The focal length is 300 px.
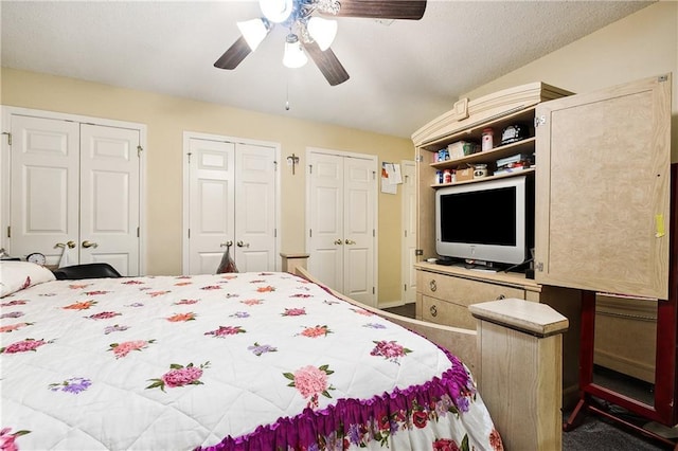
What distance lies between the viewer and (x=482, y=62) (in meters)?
2.46

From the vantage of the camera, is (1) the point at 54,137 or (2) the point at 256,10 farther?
(1) the point at 54,137

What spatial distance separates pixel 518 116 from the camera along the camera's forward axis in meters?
2.11

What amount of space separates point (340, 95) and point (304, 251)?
184 centimetres

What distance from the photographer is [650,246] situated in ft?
4.82

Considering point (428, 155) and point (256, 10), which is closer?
point (256, 10)

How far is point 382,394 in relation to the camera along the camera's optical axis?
756 millimetres

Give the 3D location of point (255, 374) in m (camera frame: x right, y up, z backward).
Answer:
(-0.20, -0.36, -0.73)

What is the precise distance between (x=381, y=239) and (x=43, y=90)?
3848 millimetres

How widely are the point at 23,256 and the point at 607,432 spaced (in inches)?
172

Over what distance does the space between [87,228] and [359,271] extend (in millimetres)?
2989

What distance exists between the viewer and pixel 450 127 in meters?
2.52

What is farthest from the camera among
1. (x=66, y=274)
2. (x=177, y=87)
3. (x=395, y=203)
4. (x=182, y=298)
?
(x=395, y=203)

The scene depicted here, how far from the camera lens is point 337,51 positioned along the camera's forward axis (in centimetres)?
226

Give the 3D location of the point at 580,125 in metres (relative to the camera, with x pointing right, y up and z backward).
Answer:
(1.34, 0.56, -1.70)

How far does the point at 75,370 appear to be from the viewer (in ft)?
2.40

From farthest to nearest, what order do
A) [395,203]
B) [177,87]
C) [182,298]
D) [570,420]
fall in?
[395,203], [177,87], [570,420], [182,298]

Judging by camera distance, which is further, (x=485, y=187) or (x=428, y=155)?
(x=428, y=155)

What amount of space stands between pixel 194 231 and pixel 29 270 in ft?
4.87

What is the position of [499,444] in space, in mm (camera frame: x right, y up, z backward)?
(412, -561, -781)

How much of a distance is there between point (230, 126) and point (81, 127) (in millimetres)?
1314

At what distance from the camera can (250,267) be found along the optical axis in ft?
11.4

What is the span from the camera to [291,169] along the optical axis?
3.71 m
